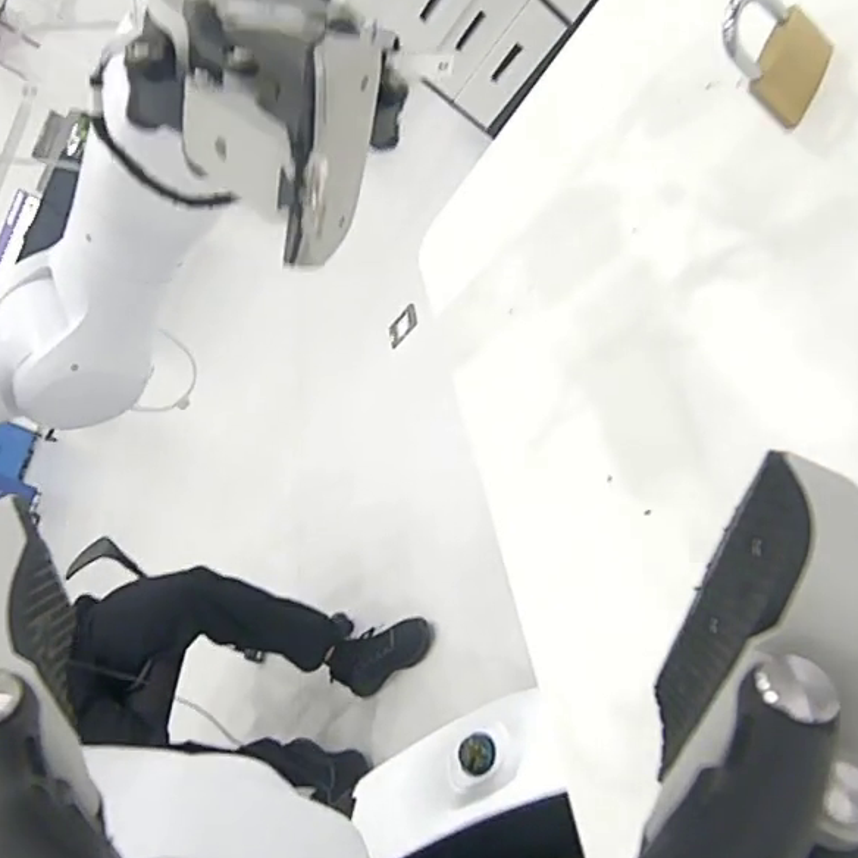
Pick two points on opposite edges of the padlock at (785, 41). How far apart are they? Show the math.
True size ≈ 4.4 cm
Endpoints: (743, 81), (811, 19)
Size in the image = √((811 − 743)² + (81 − 19)²) = 92 px
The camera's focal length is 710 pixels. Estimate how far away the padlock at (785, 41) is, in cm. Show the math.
Depth = focal length × true size / size in the image = 710 × 4.4 / 92 = 34.0 cm
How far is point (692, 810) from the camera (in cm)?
6.6
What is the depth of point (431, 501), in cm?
184.8
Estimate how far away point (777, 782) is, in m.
0.065
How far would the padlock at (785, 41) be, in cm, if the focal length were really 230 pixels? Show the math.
Depth = focal length × true size / size in the image = 230 × 4.4 / 92 = 11.0 cm
